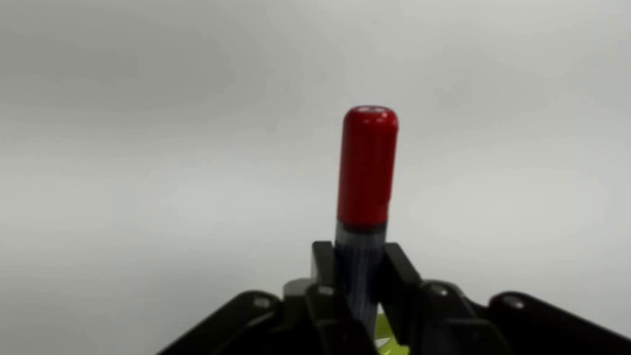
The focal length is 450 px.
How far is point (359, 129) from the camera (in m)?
0.138
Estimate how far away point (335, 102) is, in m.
0.337
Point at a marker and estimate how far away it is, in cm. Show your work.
Position in the image: (369, 121)
Edges: (337, 217), (386, 222)
Span in pixels = sqrt((386 - 337)^2 + (222 - 217)^2) = 49 px
Physical span ≈ 1.6 cm
Distance from the camera = focal length * physical span / span in pixels = 450 * 1.6 / 49 = 14.7 cm
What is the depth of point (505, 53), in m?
0.398
